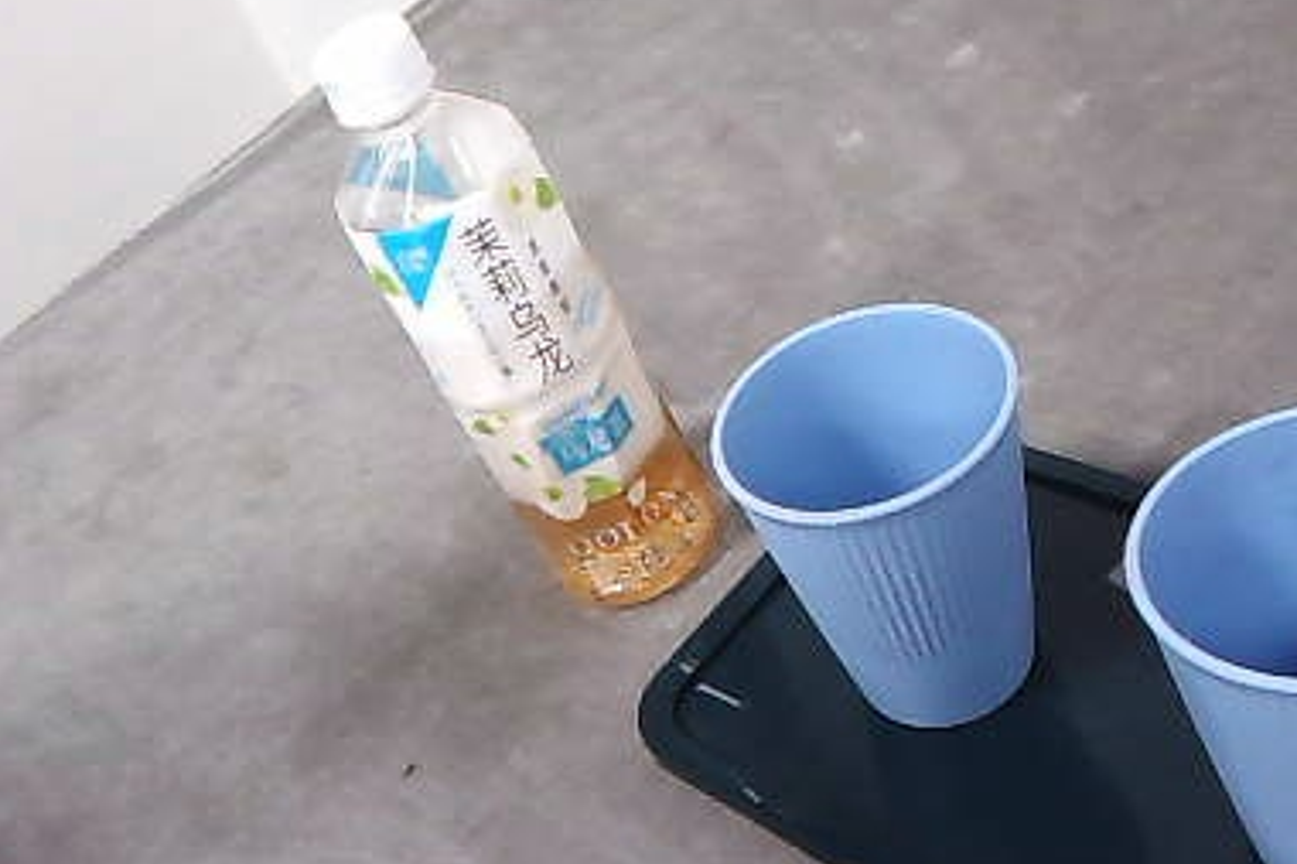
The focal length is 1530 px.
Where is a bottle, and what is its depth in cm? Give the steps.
Location: (455, 216)
Edges: (421, 357), (590, 261)
Size in pixels = √((590 - 421)² + (357 - 261)²) = 194 px
Actual size ≈ 5.8 cm
Distance from the camera = focal length × actual size / size in pixels = 1530 × 5.8 / 194 = 45.7 cm
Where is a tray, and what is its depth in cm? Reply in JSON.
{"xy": [1056, 831], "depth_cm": 41.9}
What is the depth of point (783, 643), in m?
0.498
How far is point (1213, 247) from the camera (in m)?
0.560
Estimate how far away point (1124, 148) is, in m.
0.616
